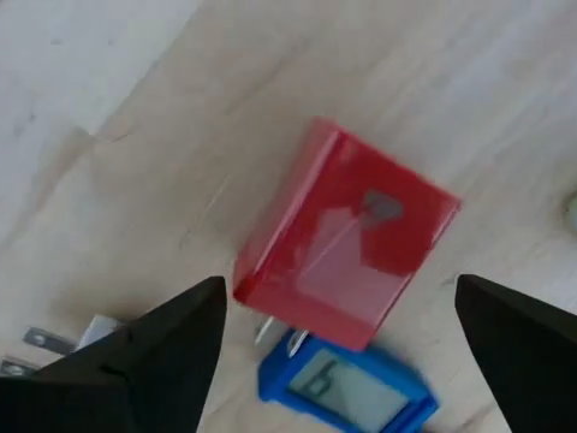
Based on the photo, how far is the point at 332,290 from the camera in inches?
4.15

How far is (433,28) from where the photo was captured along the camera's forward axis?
11.6 cm

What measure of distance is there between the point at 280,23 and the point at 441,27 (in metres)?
0.049

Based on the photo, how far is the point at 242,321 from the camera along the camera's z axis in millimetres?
145

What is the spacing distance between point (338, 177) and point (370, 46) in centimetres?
4.8

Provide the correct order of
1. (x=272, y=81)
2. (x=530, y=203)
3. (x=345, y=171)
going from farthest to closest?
1. (x=530, y=203)
2. (x=272, y=81)
3. (x=345, y=171)

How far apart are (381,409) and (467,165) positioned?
0.098m

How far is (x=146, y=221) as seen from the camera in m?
0.128

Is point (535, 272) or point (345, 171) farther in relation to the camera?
point (535, 272)

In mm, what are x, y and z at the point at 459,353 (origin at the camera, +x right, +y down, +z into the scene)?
(73, 58, 162)

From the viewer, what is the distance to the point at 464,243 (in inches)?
5.65

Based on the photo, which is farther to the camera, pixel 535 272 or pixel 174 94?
pixel 535 272

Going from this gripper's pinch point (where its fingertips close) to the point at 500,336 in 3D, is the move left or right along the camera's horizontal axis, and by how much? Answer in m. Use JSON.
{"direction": "right", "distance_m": 0.033}

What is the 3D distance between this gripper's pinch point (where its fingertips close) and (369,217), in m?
0.023

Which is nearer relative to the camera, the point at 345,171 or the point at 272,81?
the point at 345,171

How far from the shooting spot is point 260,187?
0.128 m

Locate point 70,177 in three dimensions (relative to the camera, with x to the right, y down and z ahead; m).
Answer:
(-0.067, -0.012, 0.121)

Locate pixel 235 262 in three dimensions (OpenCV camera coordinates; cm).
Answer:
(-1.9, 1.6, 13.7)

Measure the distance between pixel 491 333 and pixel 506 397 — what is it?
0.54 inches

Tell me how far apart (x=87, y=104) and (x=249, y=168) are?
50 millimetres

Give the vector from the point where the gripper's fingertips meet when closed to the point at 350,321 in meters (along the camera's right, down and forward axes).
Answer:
(0.003, 0.010, 0.000)

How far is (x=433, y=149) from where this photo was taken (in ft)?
0.425

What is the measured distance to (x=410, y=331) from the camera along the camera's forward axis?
6.11 inches

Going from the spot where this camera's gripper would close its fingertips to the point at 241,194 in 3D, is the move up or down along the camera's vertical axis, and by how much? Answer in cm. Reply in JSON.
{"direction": "up", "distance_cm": 2.7}

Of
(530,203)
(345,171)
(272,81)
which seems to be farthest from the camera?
(530,203)

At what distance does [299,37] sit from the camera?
0.114 meters

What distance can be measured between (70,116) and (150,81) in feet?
0.084
